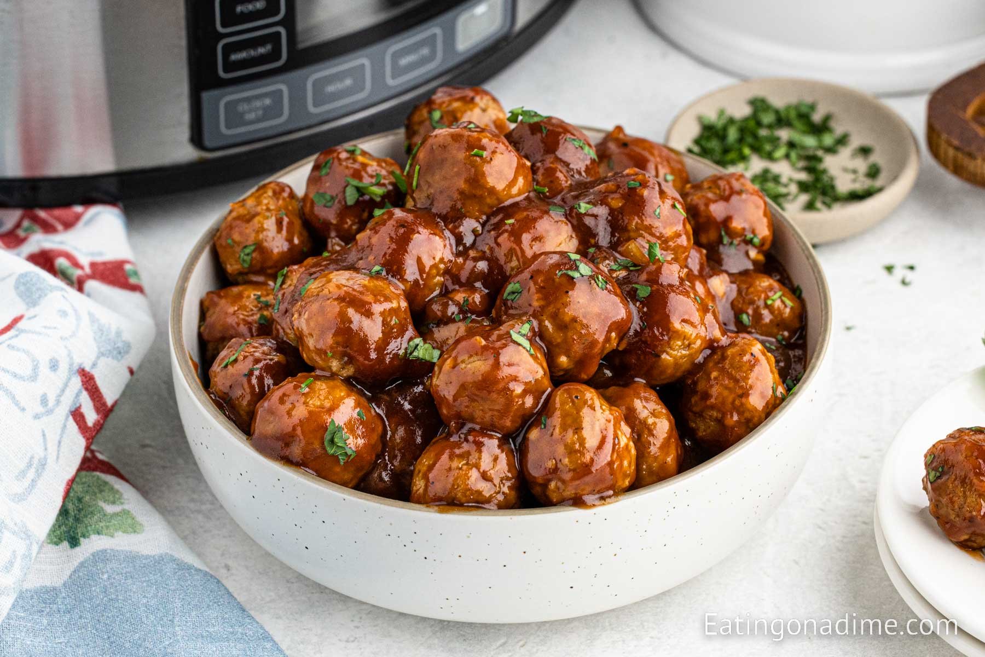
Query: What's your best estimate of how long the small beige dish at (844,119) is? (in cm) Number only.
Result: 9.8
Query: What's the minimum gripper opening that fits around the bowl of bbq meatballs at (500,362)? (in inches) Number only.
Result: 7.4
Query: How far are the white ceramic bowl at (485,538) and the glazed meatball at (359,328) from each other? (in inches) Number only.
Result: 2.7
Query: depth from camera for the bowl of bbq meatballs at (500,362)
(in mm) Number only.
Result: 438
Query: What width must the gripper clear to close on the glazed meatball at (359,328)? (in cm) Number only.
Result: 4.2
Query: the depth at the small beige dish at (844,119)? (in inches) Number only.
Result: 27.8
